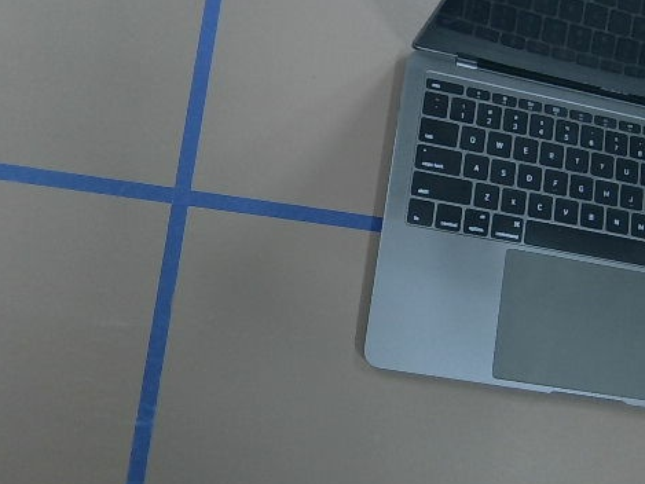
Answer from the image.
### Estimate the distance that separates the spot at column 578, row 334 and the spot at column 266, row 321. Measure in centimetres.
About 20.7 cm.

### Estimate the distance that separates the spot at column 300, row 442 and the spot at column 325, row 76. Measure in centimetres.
About 23.6 cm.

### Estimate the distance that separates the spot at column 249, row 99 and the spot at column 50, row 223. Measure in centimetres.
About 14.4 cm.

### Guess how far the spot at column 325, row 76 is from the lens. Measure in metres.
About 0.425 m.

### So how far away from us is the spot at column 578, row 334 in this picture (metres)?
I'd say 0.419 m.

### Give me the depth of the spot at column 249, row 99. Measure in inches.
Maybe 16.4 in.

